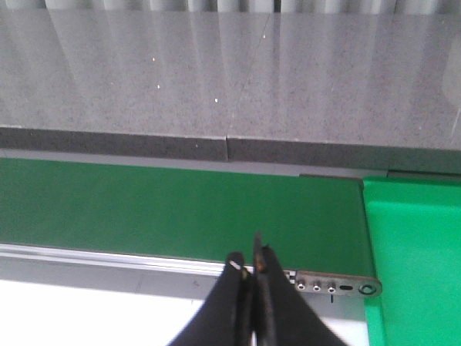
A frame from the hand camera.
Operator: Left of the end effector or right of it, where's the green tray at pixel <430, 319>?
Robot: Right.
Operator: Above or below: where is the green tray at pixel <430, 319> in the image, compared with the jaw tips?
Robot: Below.
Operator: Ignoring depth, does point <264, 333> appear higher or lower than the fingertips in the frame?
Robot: Lower.
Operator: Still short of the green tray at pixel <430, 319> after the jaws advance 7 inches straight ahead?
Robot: Yes.
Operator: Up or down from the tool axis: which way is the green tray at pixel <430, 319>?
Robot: Down.
